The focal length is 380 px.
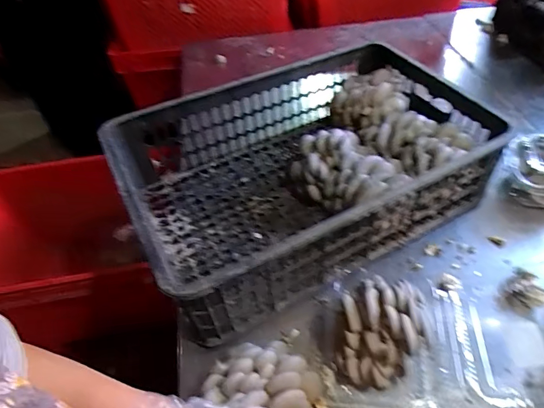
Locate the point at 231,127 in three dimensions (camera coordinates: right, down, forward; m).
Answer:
(-0.080, -0.155, 0.803)

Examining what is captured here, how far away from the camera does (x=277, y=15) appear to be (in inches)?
55.08

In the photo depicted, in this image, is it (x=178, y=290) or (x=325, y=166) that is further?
(x=325, y=166)

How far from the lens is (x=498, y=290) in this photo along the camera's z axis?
0.56m

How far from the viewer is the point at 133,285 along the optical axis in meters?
0.93

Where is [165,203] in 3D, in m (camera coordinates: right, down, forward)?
(-0.201, 0.000, 0.761)

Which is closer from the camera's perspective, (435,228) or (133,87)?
(435,228)

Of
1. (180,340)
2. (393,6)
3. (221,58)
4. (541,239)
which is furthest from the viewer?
(393,6)

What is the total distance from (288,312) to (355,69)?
53.4 cm

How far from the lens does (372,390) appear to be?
0.49 meters

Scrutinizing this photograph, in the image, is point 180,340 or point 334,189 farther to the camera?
point 334,189

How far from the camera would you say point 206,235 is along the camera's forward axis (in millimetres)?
703

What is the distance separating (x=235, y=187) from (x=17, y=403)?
57.8cm

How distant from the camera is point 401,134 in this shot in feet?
2.27

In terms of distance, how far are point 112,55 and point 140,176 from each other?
0.82 m

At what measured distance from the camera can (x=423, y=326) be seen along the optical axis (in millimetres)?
465

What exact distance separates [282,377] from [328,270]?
0.21m

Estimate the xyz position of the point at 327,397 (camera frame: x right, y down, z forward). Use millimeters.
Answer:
(74, 256, 494)

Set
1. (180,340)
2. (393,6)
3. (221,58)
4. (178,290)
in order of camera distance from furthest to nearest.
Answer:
(393,6) → (221,58) → (180,340) → (178,290)

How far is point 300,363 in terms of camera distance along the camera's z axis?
47.1 centimetres

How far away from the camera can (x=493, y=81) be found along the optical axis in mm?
969

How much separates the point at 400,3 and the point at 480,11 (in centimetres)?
27.7

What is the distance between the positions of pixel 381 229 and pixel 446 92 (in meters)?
0.29
